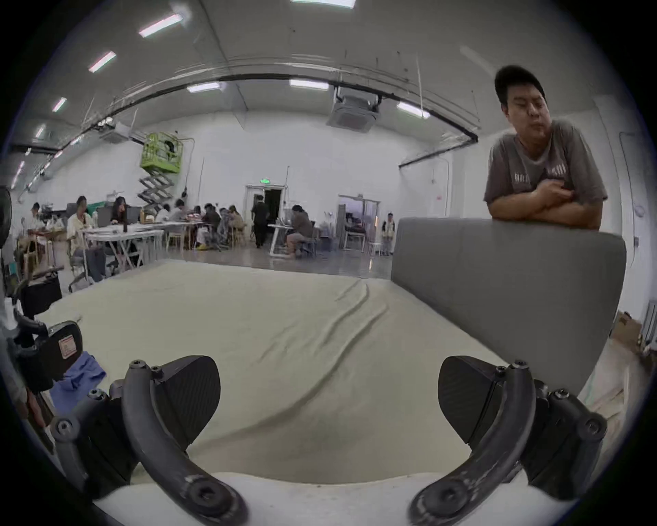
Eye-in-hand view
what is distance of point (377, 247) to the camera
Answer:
7.34 metres.
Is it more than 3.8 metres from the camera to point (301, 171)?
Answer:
Yep.
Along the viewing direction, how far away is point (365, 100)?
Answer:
3.01 metres.
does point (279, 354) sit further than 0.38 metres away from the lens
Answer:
Yep.
